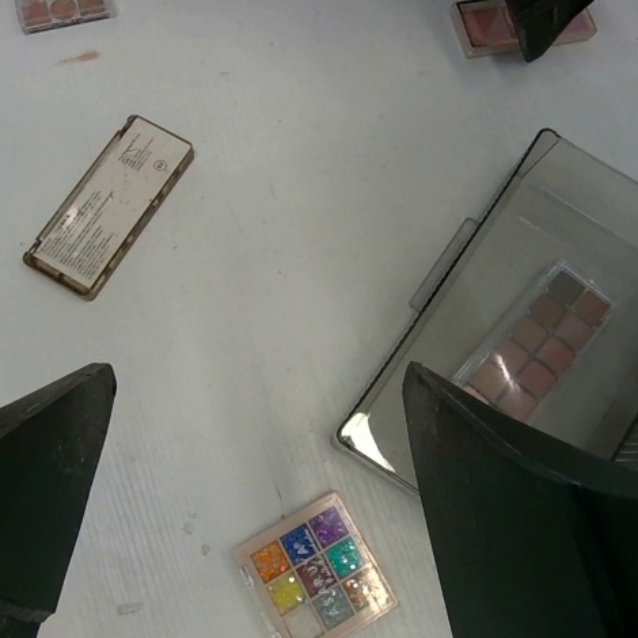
To center on the palette seen at (311, 570), the arm must translate right.
The image puts the palette seen at (311, 570) at a depth of 30 cm.
